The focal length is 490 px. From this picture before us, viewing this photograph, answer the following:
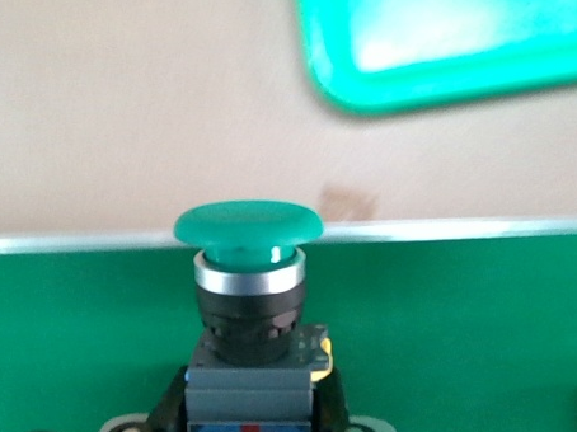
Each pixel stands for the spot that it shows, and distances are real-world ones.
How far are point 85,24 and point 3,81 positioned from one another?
0.181 ft

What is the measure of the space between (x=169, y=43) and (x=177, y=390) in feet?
0.593

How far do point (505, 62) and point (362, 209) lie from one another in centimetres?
9.5

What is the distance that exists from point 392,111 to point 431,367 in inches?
4.93

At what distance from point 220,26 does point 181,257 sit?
0.419ft

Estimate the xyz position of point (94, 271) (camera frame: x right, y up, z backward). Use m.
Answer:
(-0.075, -0.022, -0.192)

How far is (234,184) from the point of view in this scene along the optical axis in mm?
257

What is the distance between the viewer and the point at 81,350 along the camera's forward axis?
0.642ft

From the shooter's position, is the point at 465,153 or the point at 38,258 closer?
the point at 38,258

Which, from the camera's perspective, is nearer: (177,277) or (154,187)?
(177,277)

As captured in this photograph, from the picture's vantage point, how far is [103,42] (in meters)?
0.256

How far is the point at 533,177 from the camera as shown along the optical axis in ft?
0.797

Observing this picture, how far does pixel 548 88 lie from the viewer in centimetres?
23.8

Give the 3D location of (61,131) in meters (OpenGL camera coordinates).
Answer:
(-0.121, 0.045, -0.263)

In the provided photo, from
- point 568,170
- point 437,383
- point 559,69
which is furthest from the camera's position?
point 568,170

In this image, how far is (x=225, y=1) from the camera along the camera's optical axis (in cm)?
24.8

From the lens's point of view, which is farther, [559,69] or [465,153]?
[465,153]

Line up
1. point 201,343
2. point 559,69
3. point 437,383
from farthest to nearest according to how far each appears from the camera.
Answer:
point 559,69, point 437,383, point 201,343

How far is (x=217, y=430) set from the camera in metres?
0.126

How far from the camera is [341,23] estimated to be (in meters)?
0.238

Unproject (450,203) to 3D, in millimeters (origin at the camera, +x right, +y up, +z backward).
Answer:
(82, 6, -248)

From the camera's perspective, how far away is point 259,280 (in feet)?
0.393
